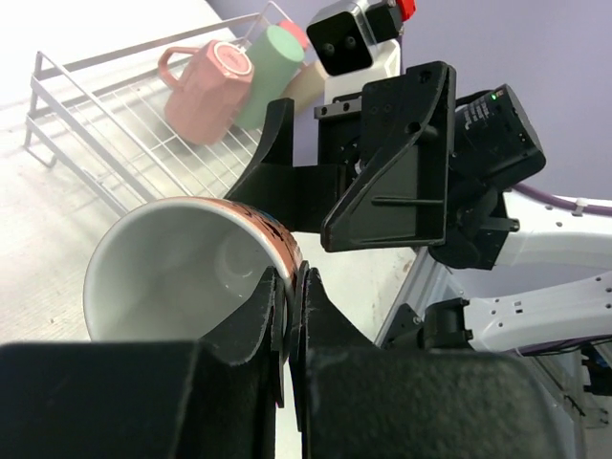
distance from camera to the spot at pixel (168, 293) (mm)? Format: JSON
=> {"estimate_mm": 180}
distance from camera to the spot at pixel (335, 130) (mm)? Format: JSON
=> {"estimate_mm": 277}
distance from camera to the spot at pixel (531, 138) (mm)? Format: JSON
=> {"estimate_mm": 257}
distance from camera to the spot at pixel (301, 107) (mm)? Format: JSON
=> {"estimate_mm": 586}
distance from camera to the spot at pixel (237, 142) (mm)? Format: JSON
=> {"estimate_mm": 599}
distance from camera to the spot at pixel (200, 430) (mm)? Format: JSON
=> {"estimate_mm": 39}
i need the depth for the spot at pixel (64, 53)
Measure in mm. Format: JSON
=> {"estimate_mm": 475}
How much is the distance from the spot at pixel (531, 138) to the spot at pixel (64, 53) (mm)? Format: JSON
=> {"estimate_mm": 545}
